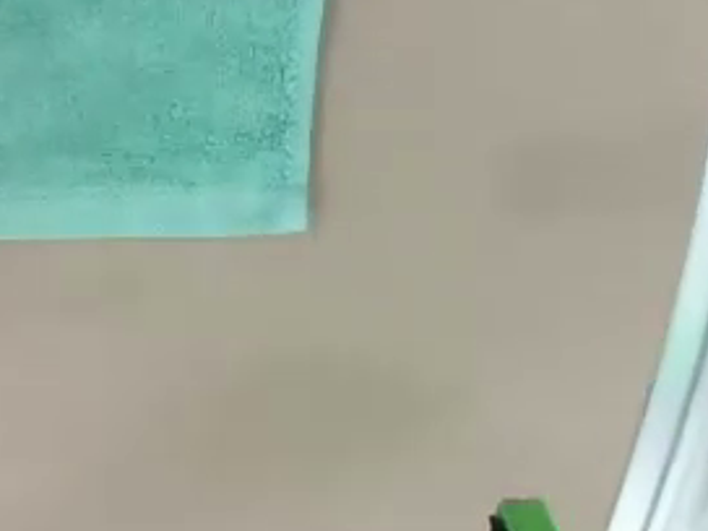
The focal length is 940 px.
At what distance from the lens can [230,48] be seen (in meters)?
0.283

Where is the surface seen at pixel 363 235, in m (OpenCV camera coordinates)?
(0.003, -0.010, 0.313)

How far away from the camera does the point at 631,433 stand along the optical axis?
36.0 centimetres

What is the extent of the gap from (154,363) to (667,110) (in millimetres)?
197

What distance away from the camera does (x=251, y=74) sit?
287mm

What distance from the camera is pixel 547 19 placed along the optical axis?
0.962ft

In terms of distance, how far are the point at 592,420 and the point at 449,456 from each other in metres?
0.057

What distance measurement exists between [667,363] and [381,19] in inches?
12.63

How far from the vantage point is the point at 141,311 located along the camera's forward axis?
313 mm

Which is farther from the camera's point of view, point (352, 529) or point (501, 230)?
point (352, 529)

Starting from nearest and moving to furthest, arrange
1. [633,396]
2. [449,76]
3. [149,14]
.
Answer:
[149,14] → [449,76] → [633,396]

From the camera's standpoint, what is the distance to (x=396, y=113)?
299 mm

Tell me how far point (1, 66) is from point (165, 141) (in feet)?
0.187

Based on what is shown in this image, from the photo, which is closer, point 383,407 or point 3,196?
point 3,196

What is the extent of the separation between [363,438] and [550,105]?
0.449 feet

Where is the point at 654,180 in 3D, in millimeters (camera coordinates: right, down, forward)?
(106, -29, 320)

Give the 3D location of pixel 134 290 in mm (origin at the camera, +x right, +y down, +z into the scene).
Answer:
(-73, 8, 310)

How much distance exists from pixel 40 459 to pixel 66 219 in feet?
0.316

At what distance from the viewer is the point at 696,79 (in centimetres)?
30.8

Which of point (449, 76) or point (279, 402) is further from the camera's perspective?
point (279, 402)

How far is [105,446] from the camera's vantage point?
33.2 centimetres

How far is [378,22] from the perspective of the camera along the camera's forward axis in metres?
0.287

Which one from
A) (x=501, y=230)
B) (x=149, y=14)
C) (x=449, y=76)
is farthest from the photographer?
(x=501, y=230)
